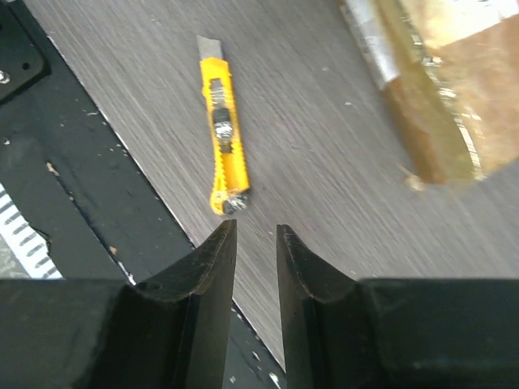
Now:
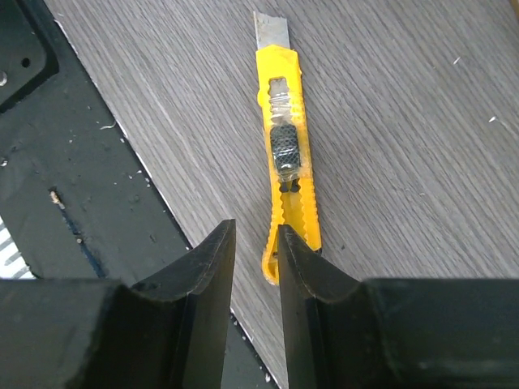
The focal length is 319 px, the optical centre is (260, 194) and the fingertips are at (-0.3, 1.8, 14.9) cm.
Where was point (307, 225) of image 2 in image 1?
[238, 173]
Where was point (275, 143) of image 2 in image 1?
[215, 120]
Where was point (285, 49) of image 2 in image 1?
[219, 59]
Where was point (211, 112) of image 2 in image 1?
[170, 102]
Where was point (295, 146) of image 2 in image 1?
[229, 121]
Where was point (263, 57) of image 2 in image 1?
[205, 65]
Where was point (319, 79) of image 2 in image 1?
[242, 79]
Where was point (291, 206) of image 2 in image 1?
[228, 161]
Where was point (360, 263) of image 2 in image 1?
[275, 198]
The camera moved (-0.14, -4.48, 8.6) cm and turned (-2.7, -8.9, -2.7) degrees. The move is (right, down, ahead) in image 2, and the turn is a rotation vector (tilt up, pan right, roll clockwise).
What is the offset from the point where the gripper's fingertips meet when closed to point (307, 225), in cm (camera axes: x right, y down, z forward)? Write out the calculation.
In image 1: (238, 173)
Lens distortion: small
Without the rotation = (238, 173) rotated by (2.7, 8.9, 2.7) degrees = (289, 158)
Shift in y = 158 - 225 = -67 px
Pixels from centre = 158 - 194 = -36 px
Depth = (focal length * move down - pixels from centre * move ahead) / shift = (319 * (-4.48) - (-36) * 8.6) / (-67) = (-1429.12 - (-309.6)) / (-67) = -1119.52 / (-67) = 16.7 cm
Right of the camera = (x - centre x) * depth / focal length = (307 - 260) * 16.7 / 319 = 2.5 cm
Down from the camera = (y - centre y) * depth / focal length = (225 - 194) * 16.7 / 319 = 1.6 cm
Offset = (right, down, depth) - fingertips = (2.5, 1.6, 16.7) - (-0.3, 1.8, 14.9) = (2.8, -0.2, 1.8) cm
Is that point where the fingertips would close? maybe
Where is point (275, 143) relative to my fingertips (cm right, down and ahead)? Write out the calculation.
In image 1: (215, 120)
Lens distortion: small
Without the rotation = (215, 120) rotated by (2.7, 8.9, 2.7) degrees = (268, 104)
Shift in y = 104 - 143 = -39 px
Pixels from centre = 104 - 194 = -90 px
Depth = (focal length * move down - pixels from centre * move ahead) / shift = (319 * (-4.48) - (-90) * 8.6) / (-39) = (-1429.12 - (-774)) / (-39) = -655.12 / (-39) = 16.8 cm
Right of the camera = (x - centre x) * depth / focal length = (275 - 260) * 16.8 / 319 = 0.8 cm
Down from the camera = (y - centre y) * depth / focal length = (143 - 194) * 16.8 / 319 = -2.7 cm
Offset = (right, down, depth) - fingertips = (0.8, -2.7, 16.8) - (-0.3, 1.8, 14.9) = (1.1, -4.5, 1.9) cm
Is that point where the fingertips would close? no
